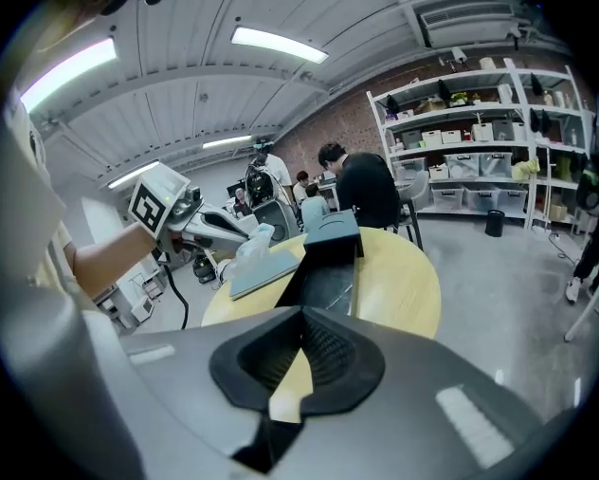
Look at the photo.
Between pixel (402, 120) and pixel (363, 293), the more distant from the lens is pixel (402, 120).
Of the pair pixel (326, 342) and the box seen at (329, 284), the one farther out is the box seen at (329, 284).
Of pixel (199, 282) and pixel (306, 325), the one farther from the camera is pixel (199, 282).
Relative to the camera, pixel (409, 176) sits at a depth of 1584 millimetres.
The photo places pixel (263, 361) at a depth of 60 millimetres.
